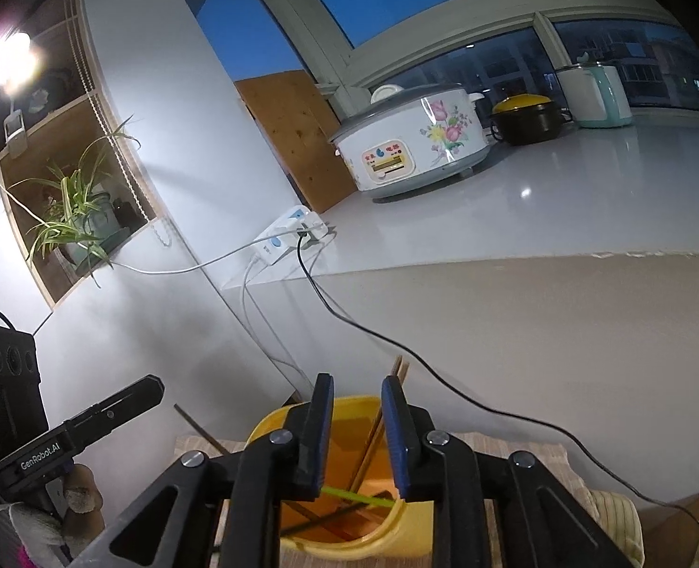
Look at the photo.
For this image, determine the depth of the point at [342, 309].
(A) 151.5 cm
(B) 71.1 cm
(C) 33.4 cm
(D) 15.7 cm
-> C
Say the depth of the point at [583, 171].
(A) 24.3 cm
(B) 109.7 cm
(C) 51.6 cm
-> A
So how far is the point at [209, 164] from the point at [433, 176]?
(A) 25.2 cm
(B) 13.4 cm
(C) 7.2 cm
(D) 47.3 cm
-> D
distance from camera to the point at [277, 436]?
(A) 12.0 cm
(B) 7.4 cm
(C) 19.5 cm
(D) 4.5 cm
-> B
